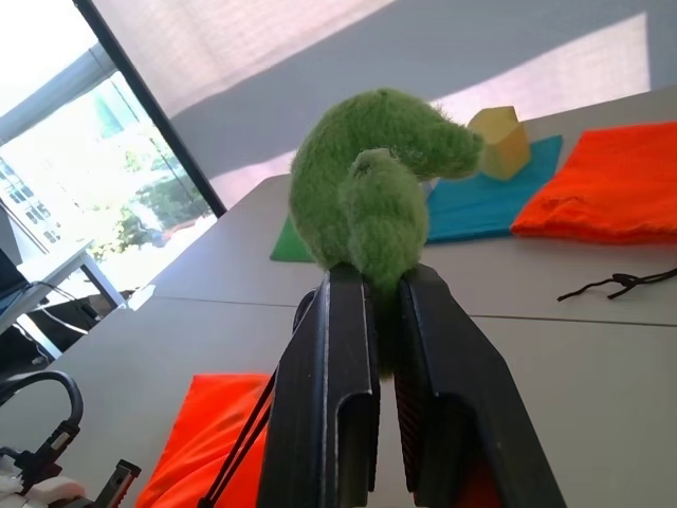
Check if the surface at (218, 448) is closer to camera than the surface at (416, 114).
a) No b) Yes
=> a
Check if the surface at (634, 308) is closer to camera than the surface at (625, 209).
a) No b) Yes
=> b
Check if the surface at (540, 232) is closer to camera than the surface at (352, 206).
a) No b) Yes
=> a
